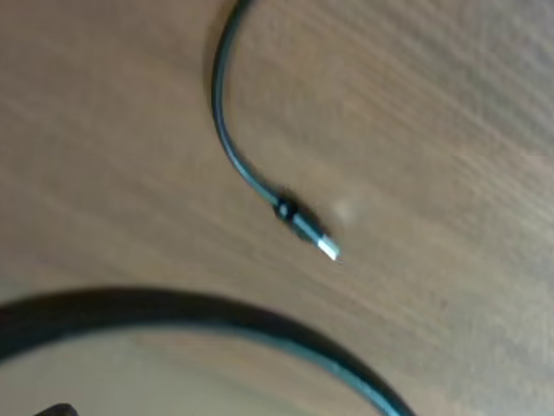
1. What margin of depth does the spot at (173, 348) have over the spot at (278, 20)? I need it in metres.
0.324
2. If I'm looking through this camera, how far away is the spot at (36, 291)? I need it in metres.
0.466
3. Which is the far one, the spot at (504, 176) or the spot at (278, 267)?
spot at (278, 267)
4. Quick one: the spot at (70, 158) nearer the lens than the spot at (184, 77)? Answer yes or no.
no
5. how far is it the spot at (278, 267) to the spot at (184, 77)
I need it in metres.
0.120
